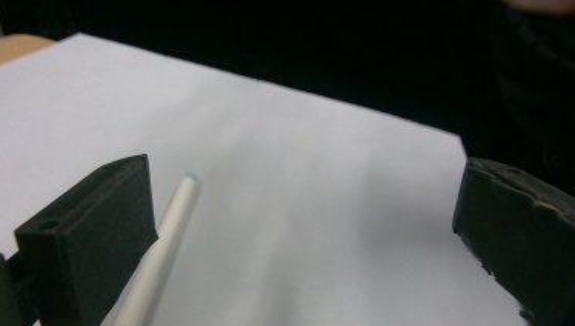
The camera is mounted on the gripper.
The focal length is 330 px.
Distance from camera: which is greater, the surface at <149, 131> or the surface at <481, 197>?
A. the surface at <149, 131>
B. the surface at <481, 197>
A. the surface at <149, 131>
distance from camera to the surface at <486, 179>?
A. 8.4 centimeters
B. 4.6 centimeters
A. 8.4 centimeters
What's the camera depth reading for the surface at <289, 177>?
A. 28.4 centimeters
B. 2.9 centimeters
C. 6.3 centimeters
D. 13.3 centimeters
A. 28.4 centimeters
